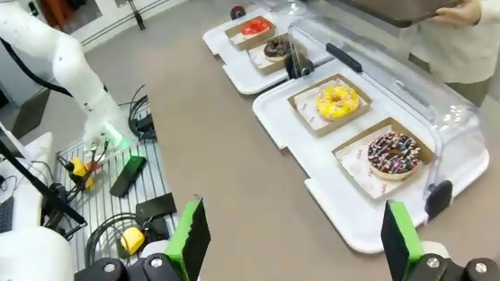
Operator: Checking: how far is the yellow sprinkled donut from my camera right now, in centimeters? A rough figure will do. Spell it out.
Robot: Sixty-eight centimetres.
Operator: 5 centimetres wide hole, the yellow sprinkled donut pass or not
Robot: Nope.
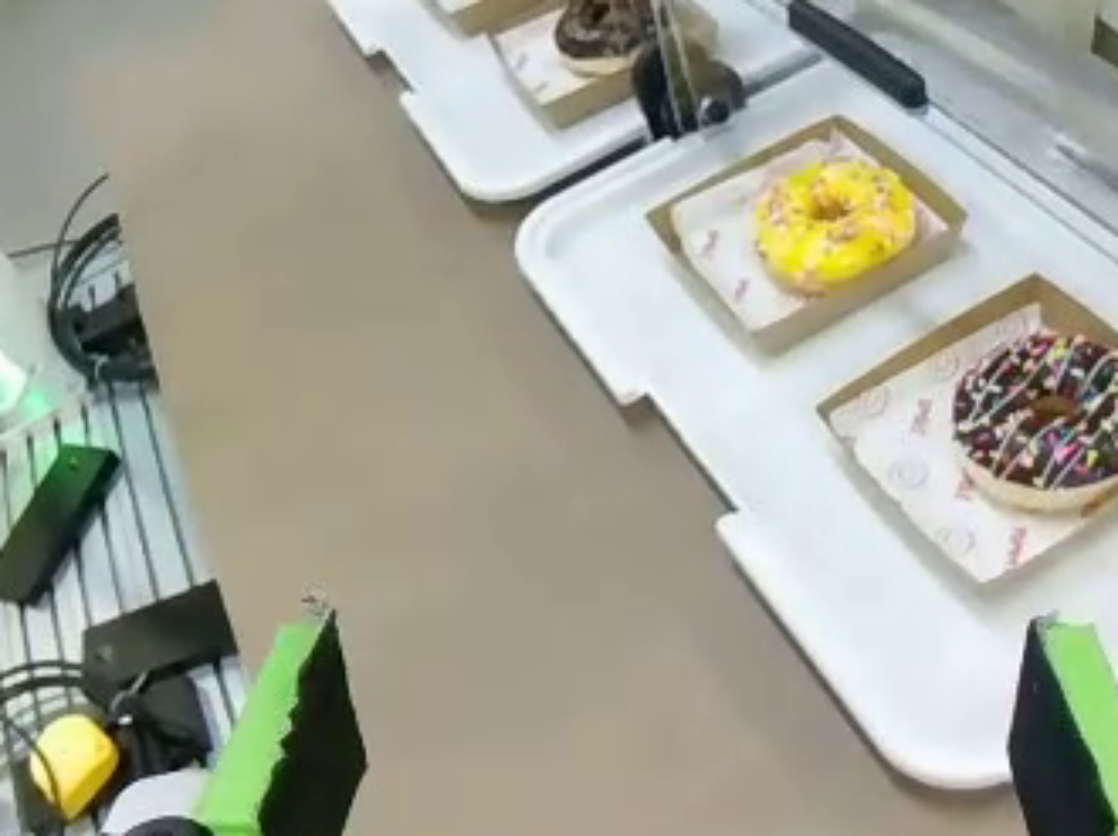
Operator: Checking: how far is the cardboard tray near [818, 309] from my camera right now, in centimeters? A rough figure will do. Spell it out.
Robot: Sixty-six centimetres.
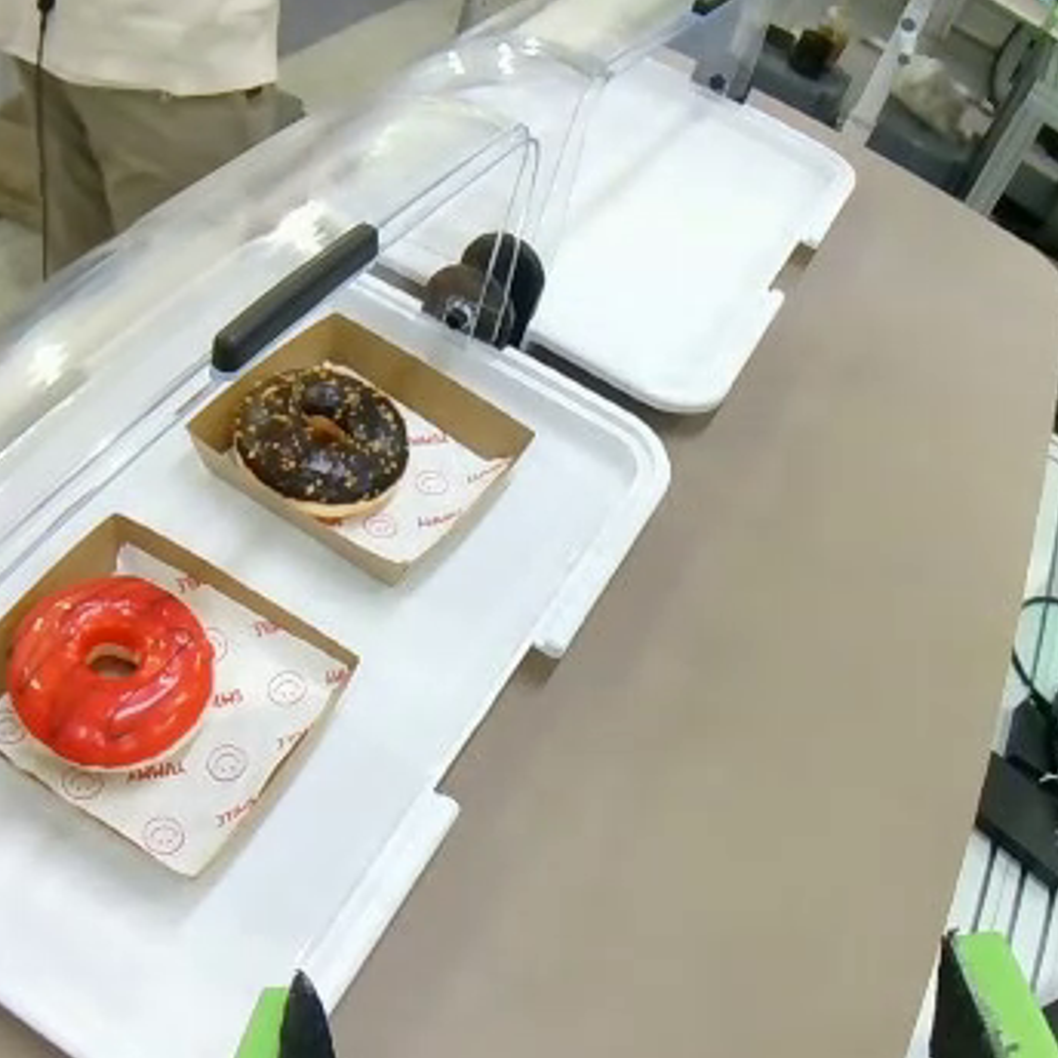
Operator: Checking: how far is the dark sprinkled donut near [321, 438] from my camera right now, in centimeters? A rough figure will do. Spell it out.
Robot: Fifty-six centimetres.
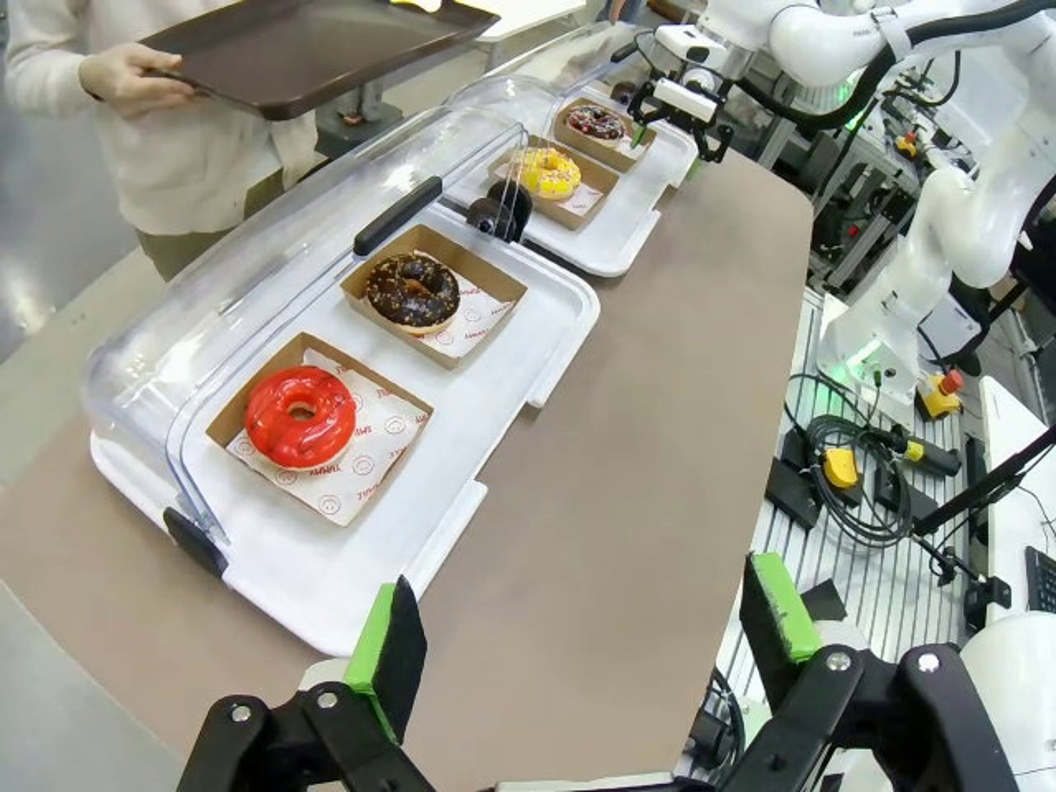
Operator: Checking: how far is the boxed donut near [489, 296] from my camera right now, in centimeters? A rough figure will do. Spell it out.
Robot: Sixty-one centimetres.
